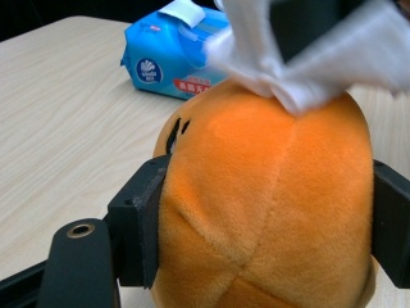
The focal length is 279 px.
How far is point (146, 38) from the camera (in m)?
0.286
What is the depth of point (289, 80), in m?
0.091
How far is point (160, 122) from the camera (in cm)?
28.5
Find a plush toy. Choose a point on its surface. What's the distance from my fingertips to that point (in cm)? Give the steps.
Where the fingertips would meet: at (260, 172), depth ≈ 11.4 cm
Plush toy: at (267, 186), depth ≈ 6.9 cm
Forward = object depth − fingertip depth = 6.9 − 11.4 = -4.5 cm
Right of the fingertips ≈ -0.2 cm
Down from the fingertips ≈ 0.1 cm
Total distance = √(forward² + right² + down²) = √((-4.5)² + (-0.2)² + 0.1²) = 4.5 cm
